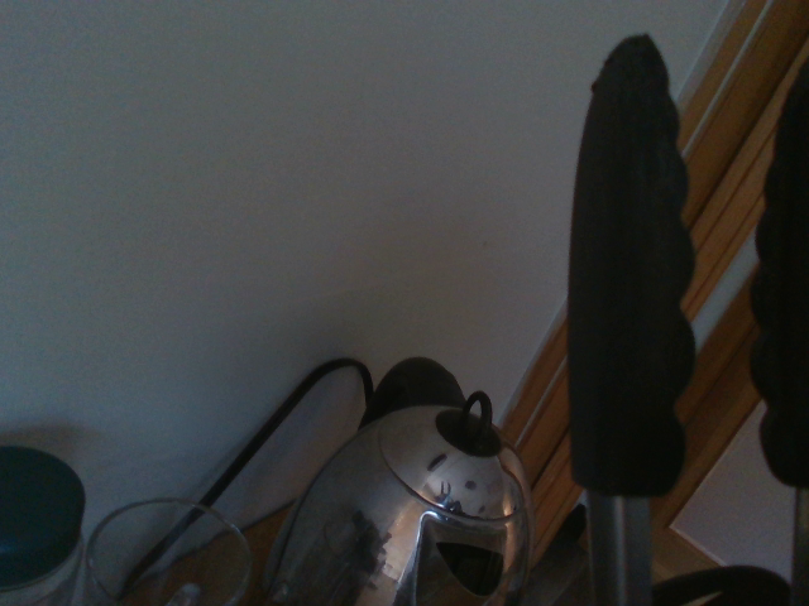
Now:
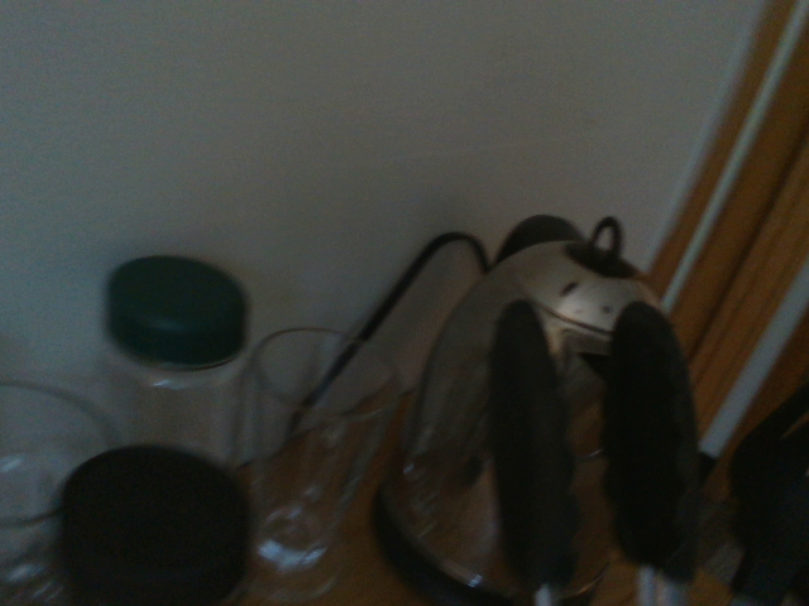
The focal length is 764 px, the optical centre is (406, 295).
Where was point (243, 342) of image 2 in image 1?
[78, 545]
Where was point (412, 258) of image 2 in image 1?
[291, 390]
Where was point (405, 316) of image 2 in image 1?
[282, 444]
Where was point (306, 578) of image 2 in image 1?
out of view
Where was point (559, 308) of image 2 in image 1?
[422, 487]
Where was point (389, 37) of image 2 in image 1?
[267, 198]
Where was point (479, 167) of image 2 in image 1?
[364, 300]
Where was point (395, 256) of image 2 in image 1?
[271, 392]
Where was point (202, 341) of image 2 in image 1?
[28, 558]
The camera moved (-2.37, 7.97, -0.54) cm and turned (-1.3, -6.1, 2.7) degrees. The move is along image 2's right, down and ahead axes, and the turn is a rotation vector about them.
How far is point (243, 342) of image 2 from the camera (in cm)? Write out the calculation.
Same point in image 1: (78, 545)
Lens distortion: small
Corrected for the turn = (78, 545) rotated by (1.3, 6.1, -2.7) degrees = (183, 530)
Parallax in y = 530 - 342 = 188 px
Pixels from centre = 530 - 295 = 235 px
Depth = (focal length * move down - pixels from centre * move ahead) / parallax = (764 * 7.97 - 235 * (-0.54)) / 188 = (6089.08 - (-126.9)) / 188 = 6215.98 / 188 = 33.1 cm
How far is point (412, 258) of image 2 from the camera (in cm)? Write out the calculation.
Same point in image 1: (291, 390)
Lens distortion: small
Corrected for the turn = (291, 390) rotated by (1.3, 6.1, -2.7) degrees = (377, 375)
Parallax in y = 375 - 258 = 117 px
Pixels from centre = 375 - 295 = 80 px
Depth = (focal length * move down - pixels from centre * move ahead) / parallax = (764 * 7.97 - 80 * (-0.54)) / 117 = (6089.08 - (-43.2)) / 117 = 6132.28 / 117 = 52.4 cm
